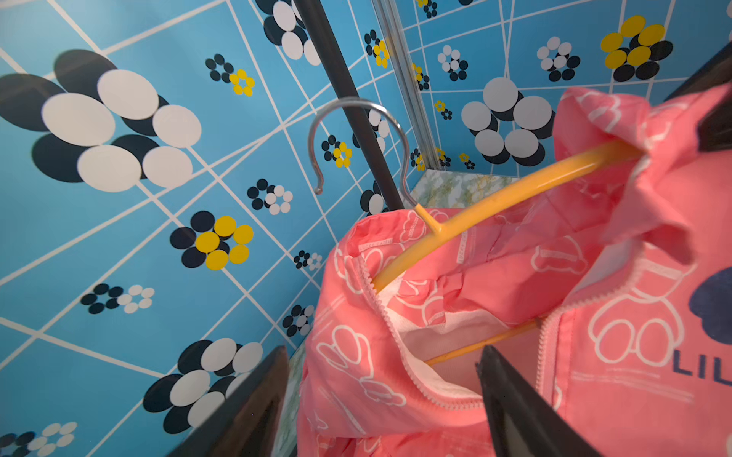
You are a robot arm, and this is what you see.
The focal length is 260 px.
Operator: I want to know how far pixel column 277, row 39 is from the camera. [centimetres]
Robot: 45.4 cm
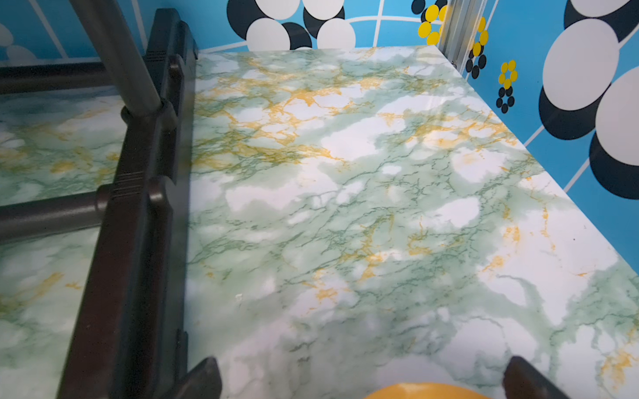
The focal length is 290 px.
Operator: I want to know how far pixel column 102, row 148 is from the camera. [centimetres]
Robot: 26.5 cm
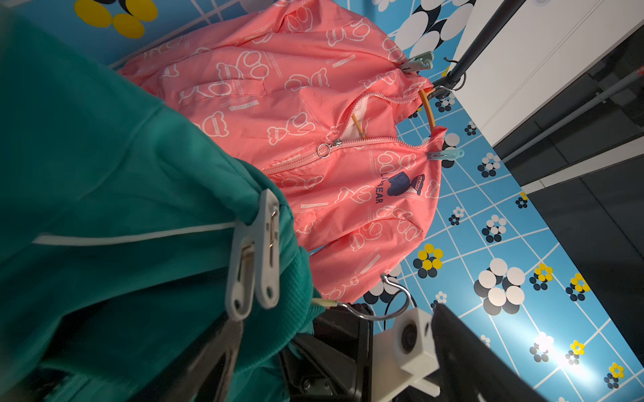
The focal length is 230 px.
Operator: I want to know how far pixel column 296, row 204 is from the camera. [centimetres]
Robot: 33.5 cm
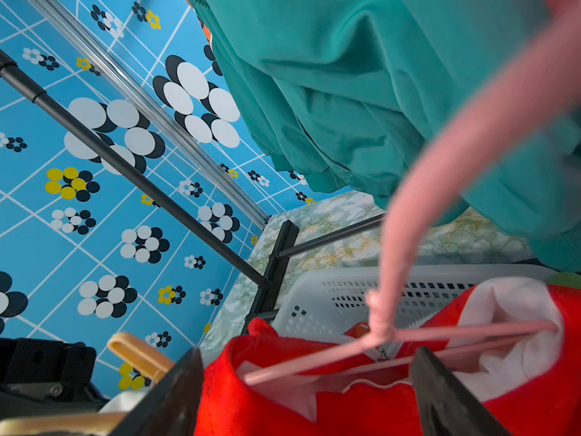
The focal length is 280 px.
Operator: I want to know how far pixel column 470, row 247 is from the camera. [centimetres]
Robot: 40.2 cm
